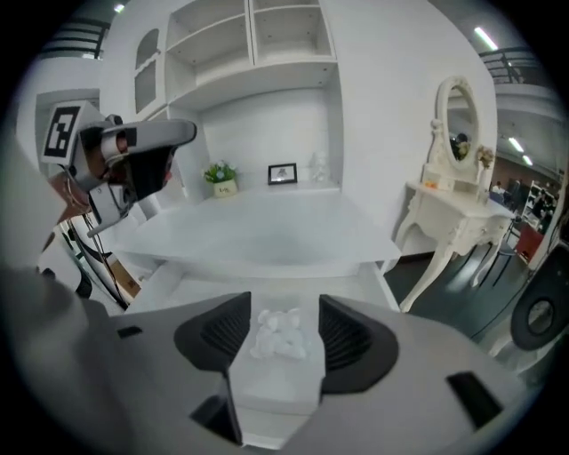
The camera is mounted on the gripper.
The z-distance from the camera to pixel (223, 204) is 0.536 m.
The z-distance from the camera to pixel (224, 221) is 0.395 m.
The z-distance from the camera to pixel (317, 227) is 0.311 m.
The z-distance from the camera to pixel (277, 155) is 0.667 m.
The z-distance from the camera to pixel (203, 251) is 0.276 m.
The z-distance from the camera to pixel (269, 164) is 0.695 m.
